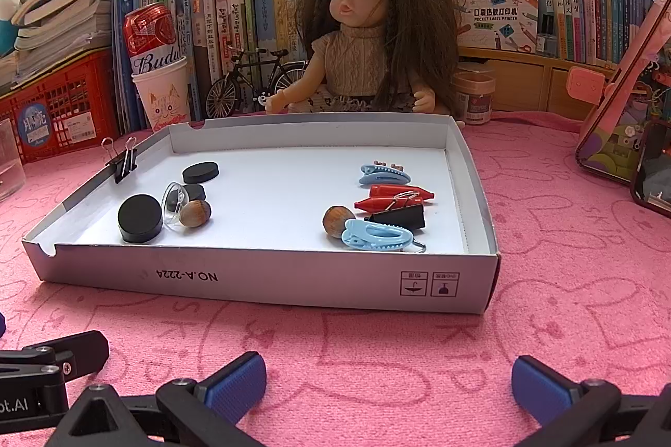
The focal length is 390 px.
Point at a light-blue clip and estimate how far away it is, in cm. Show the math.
Location: (377, 173)
Endpoints: (362, 173), (405, 172)
Apparent size = √((405 − 362)² + (173 − 172)²) = 43 px
Physical size ≈ 3.3 cm
Distance = focal length × physical size / apparent size = 390 × 3.3 / 43 = 29.9 cm
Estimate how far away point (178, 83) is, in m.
0.400
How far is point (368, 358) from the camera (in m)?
0.167
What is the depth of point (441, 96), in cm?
37.7
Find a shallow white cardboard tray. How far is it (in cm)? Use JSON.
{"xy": [271, 161], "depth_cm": 33.3}
